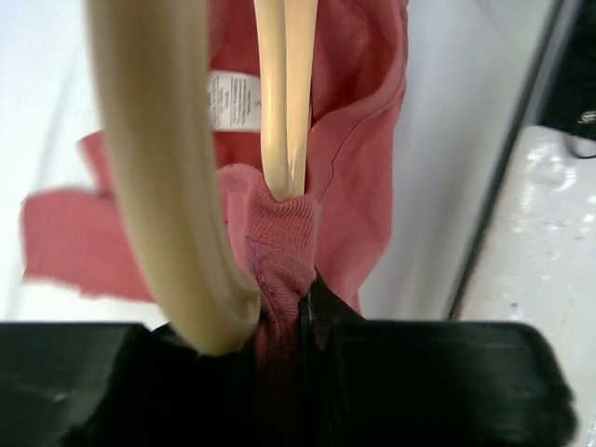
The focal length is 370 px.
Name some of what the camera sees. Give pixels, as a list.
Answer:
- white neck label (231, 101)

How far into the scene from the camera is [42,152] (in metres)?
0.426

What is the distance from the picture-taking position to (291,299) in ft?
0.328

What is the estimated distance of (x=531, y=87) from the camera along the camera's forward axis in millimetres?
356

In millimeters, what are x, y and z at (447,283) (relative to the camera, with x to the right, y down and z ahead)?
(147, 56, 359)

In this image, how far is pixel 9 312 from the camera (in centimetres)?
42.2

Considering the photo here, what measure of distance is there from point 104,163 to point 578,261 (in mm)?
501

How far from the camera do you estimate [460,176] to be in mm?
362

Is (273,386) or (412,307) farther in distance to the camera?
(412,307)

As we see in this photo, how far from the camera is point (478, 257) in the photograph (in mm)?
355

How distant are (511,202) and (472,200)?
0.036m

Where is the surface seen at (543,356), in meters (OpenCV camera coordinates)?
(0.022, 0.012, 0.033)

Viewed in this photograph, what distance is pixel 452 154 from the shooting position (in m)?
0.363

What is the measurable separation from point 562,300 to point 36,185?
575 mm

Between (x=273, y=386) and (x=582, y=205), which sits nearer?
(x=273, y=386)

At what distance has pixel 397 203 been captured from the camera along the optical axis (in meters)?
0.368

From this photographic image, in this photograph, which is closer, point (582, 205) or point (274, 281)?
point (274, 281)

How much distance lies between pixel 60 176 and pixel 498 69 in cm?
48.9
